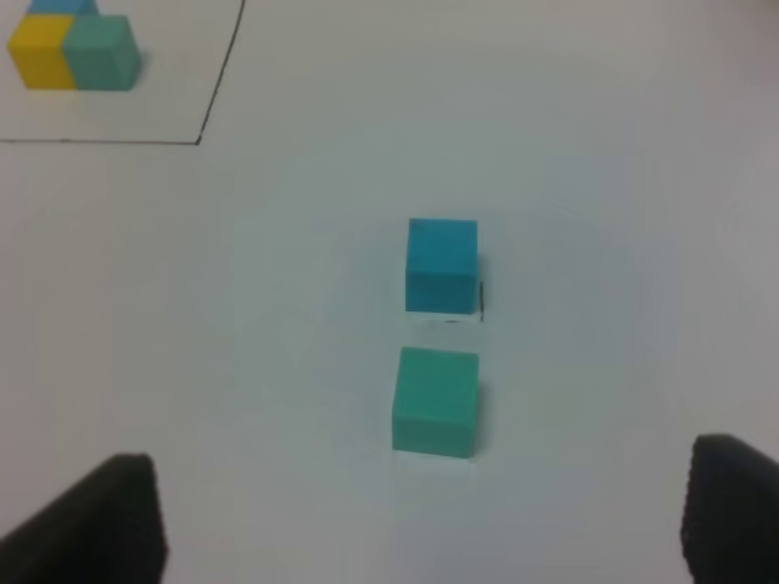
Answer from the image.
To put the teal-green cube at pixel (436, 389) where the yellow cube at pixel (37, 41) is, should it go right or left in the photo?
left
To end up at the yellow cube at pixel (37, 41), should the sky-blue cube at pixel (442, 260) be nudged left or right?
left
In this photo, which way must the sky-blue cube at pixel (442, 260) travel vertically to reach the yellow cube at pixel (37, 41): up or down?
up
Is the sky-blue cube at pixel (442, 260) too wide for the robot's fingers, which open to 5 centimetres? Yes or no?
no
